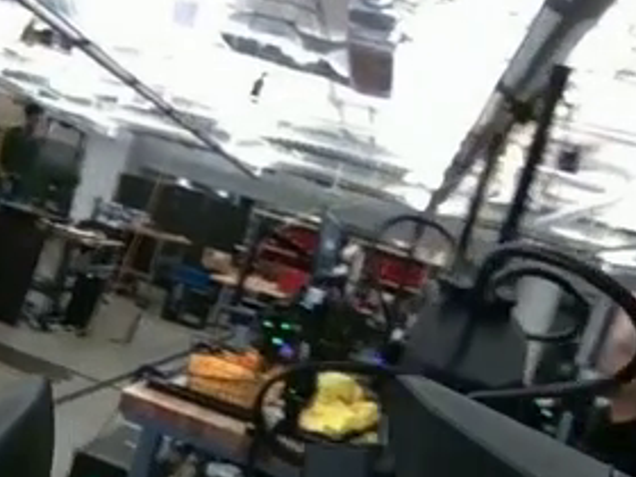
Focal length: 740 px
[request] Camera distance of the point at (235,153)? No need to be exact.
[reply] It's 5.9 m away.
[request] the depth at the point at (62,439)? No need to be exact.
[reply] 3.7 m or so.
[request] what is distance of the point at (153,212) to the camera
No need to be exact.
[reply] 5.8 m.
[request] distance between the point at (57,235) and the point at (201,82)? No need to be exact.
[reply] Somewhere around 1.7 m.
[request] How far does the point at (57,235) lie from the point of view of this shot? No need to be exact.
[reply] Close to 5.7 m.
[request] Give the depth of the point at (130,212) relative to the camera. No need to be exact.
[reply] 5.8 m.
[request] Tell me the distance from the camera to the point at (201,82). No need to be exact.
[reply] Roughly 5.8 m from the viewpoint.
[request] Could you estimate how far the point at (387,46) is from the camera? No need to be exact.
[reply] Estimated at 5.2 m.
